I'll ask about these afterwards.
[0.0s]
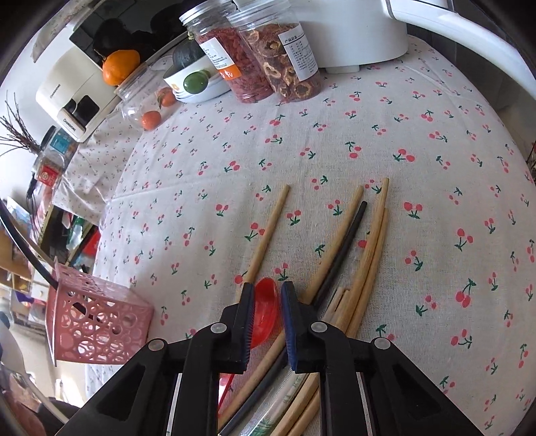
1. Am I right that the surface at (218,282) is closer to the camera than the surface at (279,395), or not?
No
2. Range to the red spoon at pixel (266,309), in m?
0.119 meters
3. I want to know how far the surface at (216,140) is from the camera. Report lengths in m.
0.211 meters
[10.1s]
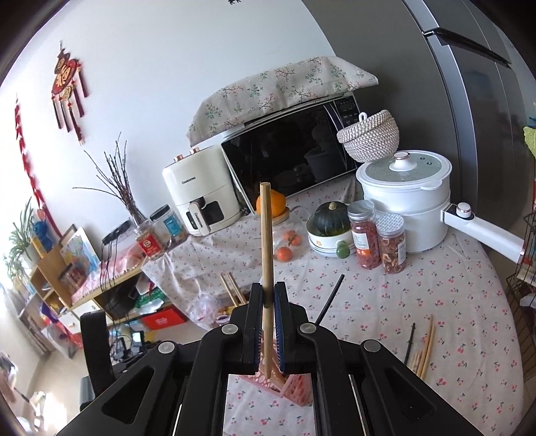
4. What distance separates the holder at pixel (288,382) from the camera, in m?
0.205 meters
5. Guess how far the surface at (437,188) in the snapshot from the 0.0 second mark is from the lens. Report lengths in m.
0.105 meters
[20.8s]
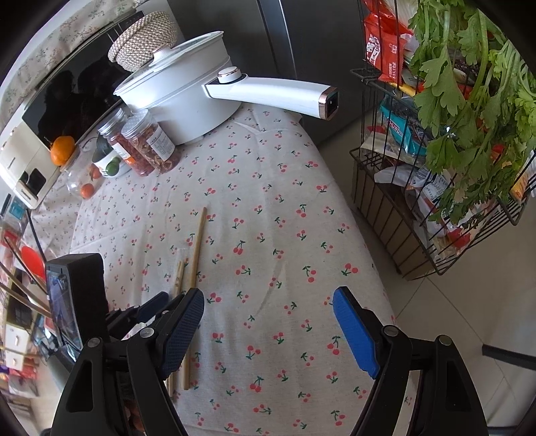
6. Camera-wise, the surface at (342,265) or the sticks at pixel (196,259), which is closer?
The surface at (342,265)
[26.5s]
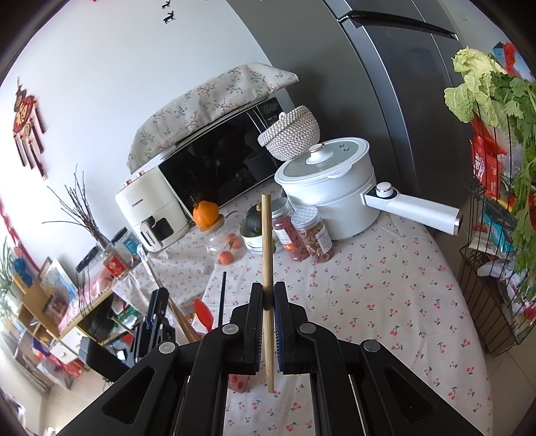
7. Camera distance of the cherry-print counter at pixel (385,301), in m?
0.299 meters
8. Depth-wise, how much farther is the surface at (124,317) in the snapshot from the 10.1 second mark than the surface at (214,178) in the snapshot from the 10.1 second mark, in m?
0.208 meters
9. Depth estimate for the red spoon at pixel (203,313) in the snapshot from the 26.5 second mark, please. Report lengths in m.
0.257 meters
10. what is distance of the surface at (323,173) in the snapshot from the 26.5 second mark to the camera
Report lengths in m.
0.361 meters
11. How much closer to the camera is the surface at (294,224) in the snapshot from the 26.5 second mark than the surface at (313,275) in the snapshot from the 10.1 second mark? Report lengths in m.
0.086 meters
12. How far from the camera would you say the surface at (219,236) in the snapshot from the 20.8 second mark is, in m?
0.251 meters
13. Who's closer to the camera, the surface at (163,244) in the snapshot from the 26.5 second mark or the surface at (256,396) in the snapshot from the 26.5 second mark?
The surface at (256,396) in the snapshot from the 26.5 second mark
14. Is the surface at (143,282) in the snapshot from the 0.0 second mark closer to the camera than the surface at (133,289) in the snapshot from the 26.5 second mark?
Yes
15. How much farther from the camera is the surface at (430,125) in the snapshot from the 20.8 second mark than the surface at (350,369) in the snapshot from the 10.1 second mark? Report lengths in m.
0.024 meters
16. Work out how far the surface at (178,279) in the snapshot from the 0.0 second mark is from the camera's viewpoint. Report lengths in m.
0.166 meters
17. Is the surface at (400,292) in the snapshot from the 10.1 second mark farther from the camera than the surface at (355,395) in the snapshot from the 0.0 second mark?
Yes
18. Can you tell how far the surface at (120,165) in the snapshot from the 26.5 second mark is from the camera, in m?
0.758 meters
